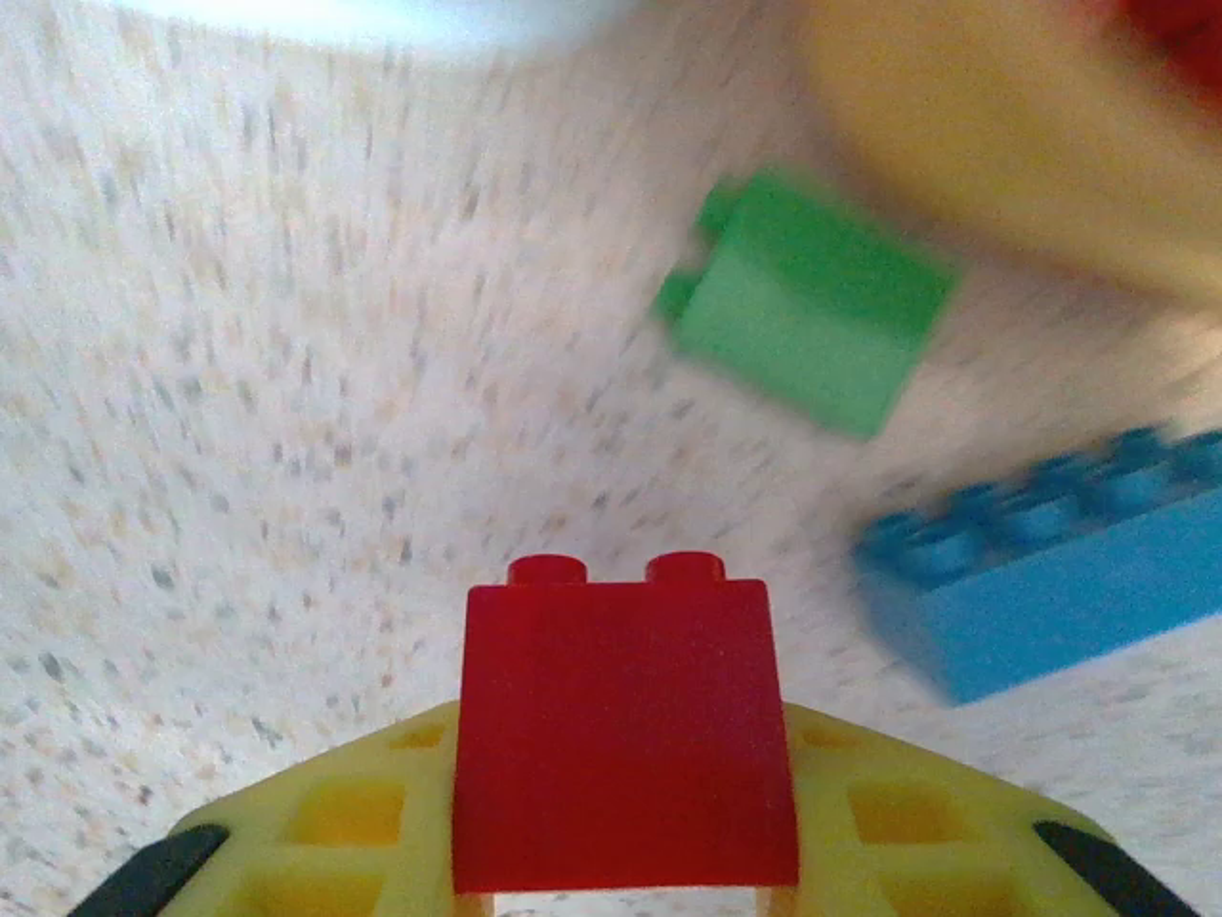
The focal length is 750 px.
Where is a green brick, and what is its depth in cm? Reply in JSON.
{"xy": [812, 306], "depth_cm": 12.0}
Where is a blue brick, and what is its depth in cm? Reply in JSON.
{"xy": [1060, 574], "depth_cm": 11.1}
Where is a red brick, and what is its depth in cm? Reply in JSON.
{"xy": [621, 736], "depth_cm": 6.9}
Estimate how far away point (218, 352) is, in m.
0.13
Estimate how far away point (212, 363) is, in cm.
13.2
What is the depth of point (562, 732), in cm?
7.0
